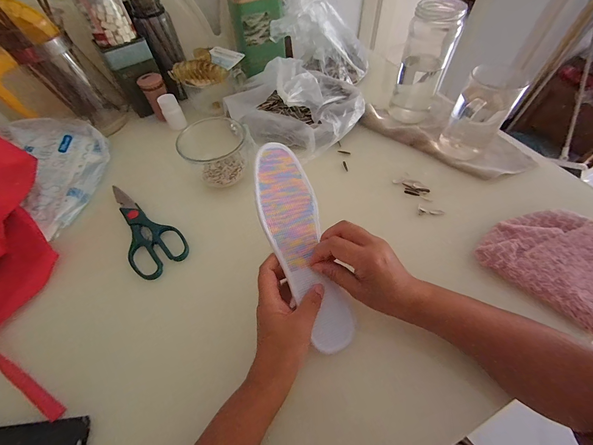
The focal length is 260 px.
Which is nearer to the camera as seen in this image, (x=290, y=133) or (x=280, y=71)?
(x=280, y=71)

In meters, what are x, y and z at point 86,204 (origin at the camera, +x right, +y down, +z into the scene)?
(-0.362, -0.030, 0.445)

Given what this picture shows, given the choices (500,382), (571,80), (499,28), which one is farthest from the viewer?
(499,28)

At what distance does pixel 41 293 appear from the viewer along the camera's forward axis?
35.4cm

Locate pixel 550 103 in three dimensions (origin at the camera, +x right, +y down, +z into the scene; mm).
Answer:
(1386, -647, 1405)

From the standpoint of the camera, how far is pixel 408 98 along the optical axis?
49.9 cm

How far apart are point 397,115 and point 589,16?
1369 millimetres

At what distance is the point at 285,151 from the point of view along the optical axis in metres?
0.325

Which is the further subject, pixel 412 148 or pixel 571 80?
pixel 571 80

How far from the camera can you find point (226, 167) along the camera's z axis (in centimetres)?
44.9

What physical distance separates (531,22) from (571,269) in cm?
172.2

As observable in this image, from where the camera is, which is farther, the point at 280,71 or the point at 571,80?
the point at 571,80

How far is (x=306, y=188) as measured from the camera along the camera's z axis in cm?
32.6

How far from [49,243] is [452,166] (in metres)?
0.666

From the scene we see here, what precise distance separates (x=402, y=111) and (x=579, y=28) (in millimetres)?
1404

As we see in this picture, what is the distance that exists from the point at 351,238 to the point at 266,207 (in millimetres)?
101

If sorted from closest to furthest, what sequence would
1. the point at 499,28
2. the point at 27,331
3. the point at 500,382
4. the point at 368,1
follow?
the point at 500,382, the point at 27,331, the point at 368,1, the point at 499,28

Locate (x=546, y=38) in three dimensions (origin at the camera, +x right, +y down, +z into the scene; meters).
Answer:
(1.257, -0.924, 1.296)

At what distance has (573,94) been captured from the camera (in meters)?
1.312

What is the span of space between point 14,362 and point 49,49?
0.504 metres

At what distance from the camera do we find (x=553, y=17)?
1228 mm

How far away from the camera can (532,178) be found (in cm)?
43.2

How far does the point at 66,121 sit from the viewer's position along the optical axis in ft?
1.630
